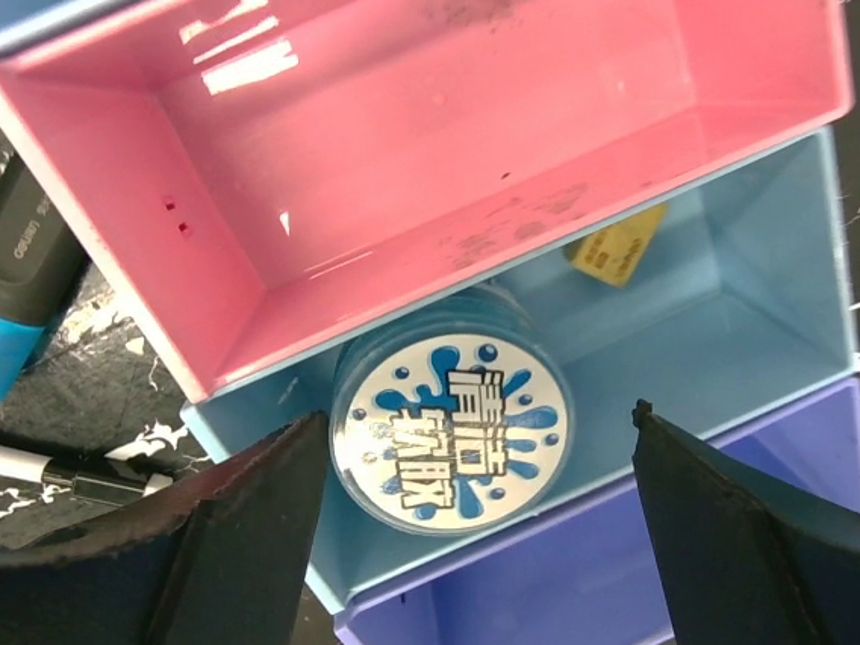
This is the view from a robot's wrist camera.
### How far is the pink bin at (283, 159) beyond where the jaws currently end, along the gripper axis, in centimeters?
~8.3 centimeters

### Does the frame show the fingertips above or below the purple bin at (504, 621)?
above

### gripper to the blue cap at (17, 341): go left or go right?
left

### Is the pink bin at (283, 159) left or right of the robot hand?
left

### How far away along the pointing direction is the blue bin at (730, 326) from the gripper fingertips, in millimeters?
~58 millimeters

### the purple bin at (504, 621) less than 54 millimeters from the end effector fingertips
no

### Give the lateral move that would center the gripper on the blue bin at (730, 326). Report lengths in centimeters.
right: 8.8 centimeters

